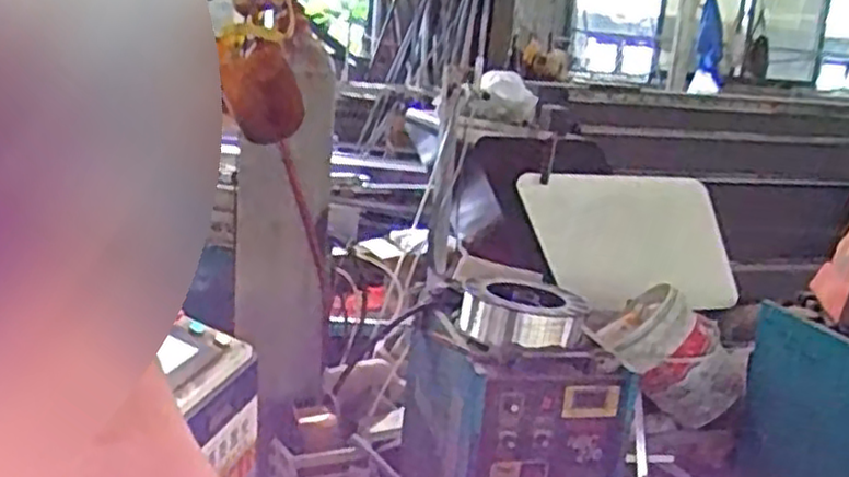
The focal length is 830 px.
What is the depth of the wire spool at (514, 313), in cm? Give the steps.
Opposite edges: (460, 310), (585, 316)
Real span ≈ 29.5 cm
Span in pixels = sqrt((585 - 460)^2 + (316 - 310)^2) = 125 px
Depth = focal length * real span / span in pixels = 830 * 29.5 / 125 = 195.9 cm
